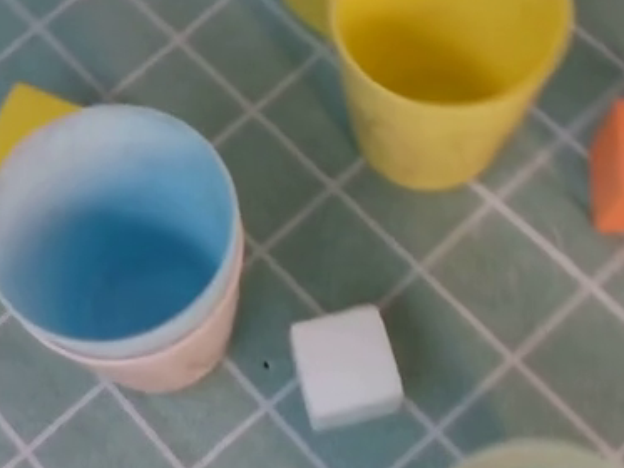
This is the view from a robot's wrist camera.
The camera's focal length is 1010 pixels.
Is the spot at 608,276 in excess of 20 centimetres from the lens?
Yep
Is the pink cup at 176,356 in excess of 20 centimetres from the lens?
Yep
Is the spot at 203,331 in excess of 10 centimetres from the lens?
Yep
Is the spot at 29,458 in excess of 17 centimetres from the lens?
Yep
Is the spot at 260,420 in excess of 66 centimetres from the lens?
Nope
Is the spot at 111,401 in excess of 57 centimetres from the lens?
Nope
